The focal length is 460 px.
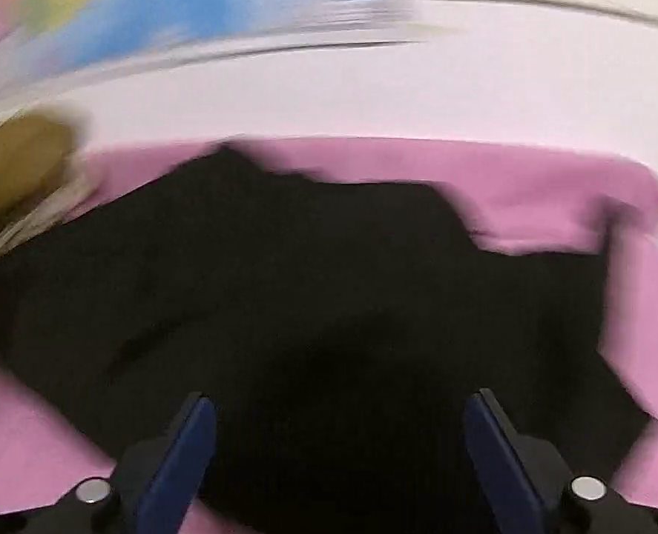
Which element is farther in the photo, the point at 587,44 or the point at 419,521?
the point at 587,44

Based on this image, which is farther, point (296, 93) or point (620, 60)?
point (296, 93)

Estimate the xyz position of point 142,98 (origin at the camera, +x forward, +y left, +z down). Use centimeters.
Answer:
(47.4, 21.5, -19.6)

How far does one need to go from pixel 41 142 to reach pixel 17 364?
1.025 ft

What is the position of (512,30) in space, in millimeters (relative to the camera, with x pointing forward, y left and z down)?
(350, -164, -215)

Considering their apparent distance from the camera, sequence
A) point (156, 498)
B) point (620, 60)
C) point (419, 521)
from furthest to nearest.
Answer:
point (620, 60) → point (419, 521) → point (156, 498)

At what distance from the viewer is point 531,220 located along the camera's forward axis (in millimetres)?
415

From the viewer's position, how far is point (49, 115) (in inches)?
18.97

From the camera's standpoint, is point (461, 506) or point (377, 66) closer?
point (461, 506)

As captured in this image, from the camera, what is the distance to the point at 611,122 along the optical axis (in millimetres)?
368

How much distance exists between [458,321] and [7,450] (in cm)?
27.1

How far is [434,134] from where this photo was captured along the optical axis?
1.402 ft

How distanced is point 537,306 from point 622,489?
0.360ft

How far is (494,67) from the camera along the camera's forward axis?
375mm

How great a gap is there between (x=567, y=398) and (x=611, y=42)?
33.6 cm

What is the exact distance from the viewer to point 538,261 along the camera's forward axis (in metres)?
0.270

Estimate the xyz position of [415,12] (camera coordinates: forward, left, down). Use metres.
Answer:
(0.363, -0.077, -0.231)

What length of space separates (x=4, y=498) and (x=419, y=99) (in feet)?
1.485

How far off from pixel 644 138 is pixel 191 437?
467 millimetres

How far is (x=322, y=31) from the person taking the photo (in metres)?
0.394

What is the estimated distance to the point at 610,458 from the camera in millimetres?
166

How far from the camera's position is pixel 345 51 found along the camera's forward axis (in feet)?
1.317

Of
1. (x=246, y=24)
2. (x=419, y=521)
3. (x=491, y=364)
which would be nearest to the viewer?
(x=419, y=521)
